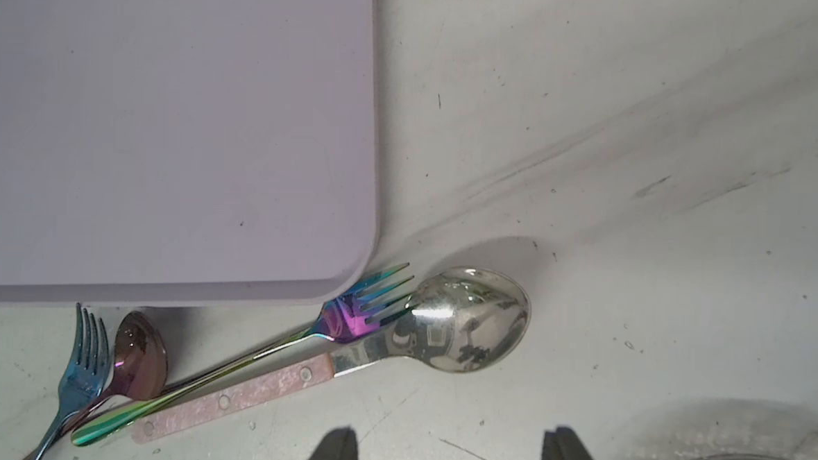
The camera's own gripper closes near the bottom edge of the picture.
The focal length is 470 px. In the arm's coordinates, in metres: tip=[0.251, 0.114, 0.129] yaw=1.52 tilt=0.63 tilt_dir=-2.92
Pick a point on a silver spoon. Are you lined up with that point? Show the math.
Silver spoon: at (466, 318)
Going straight down, the gripper lands at: (502, 359)
Offset right in the image ~ -0.014 m
Offset up in the image ~ 0.015 m
Image right, in the arm's axes = (cos(yaw), sin(yaw)) = (cos(1.52), sin(1.52)) = (0.051, 0.999)
Image up, in the arm's axes = (-sin(yaw), cos(yaw)) = (-0.999, 0.051)
Move = offset right * image right + offset up * image up = -0.014 * (0.051, 0.999) + 0.015 * (-0.999, 0.051) = (-0.016, -0.013) m
Target = tip + move = (0.251, 0.114) + (-0.016, -0.013) = (0.235, 0.101) m
Distance to move = sqrt((-0.016)**2 + (-0.013)**2) = 0.021 m
Lined up (within 0.02 m)? 0.021 >= 0.02, so no
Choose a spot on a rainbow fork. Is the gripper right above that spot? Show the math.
Rainbow fork: at (350, 313)
Going straight down, the gripper lands at: (502, 359)
Offset right in the image ~ -0.073 m
Offset up in the image ~ 0.014 m
Image right, in the arm's axes = (cos(yaw), sin(yaw)) = (cos(1.52), sin(1.52)) = (0.051, 0.999)
Image up, in the arm's axes = (-sin(yaw), cos(yaw)) = (-0.999, 0.051)
Move = offset right * image right + offset up * image up = -0.073 * (0.051, 0.999) + 0.014 * (-0.999, 0.051) = (-0.018, -0.072) m
Target = tip + move = (0.251, 0.114) + (-0.018, -0.072) = (0.233, 0.042) m
Distance to move = sqrt((-0.018)**2 + (-0.072)**2) = 0.074 m
Lined up (within 0.02 m)? 0.074 >= 0.02, so no
